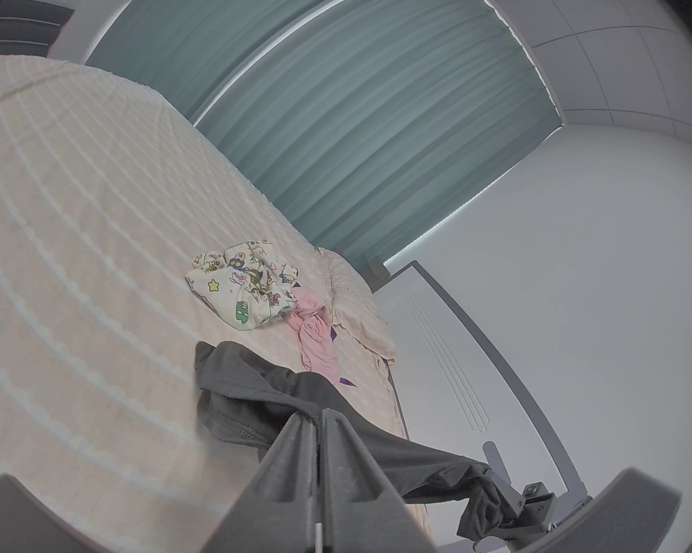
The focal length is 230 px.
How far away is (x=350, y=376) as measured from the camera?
2.301 ft

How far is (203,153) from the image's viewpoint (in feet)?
2.87

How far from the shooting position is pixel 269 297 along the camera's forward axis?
49.8cm

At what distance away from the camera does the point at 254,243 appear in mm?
542

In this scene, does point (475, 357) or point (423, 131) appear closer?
point (475, 357)

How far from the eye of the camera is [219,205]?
0.69 meters

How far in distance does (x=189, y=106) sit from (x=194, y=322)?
1.79m

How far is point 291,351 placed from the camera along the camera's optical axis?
1.737 feet

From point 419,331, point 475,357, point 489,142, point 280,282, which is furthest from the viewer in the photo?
point 489,142

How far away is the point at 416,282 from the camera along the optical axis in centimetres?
136.5

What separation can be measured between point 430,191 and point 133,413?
1.96 m

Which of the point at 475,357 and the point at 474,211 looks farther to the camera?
the point at 474,211

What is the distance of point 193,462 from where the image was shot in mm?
183

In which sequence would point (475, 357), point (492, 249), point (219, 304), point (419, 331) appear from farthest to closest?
point (492, 249) > point (419, 331) > point (475, 357) > point (219, 304)

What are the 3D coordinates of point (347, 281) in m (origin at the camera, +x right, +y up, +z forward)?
(0.006, -0.022, 1.108)

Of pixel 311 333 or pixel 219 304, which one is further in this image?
pixel 311 333

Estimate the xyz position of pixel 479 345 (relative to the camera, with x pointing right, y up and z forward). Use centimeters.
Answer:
(53.1, -25.7, 79.9)

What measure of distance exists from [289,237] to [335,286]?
354 mm

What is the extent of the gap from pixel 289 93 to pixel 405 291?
1526 millimetres

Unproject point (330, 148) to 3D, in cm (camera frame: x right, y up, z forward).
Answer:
(-9.0, 90.5, 148.5)

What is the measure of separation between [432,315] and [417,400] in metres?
0.43

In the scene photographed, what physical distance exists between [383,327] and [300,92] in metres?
1.60

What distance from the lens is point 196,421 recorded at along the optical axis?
226 millimetres
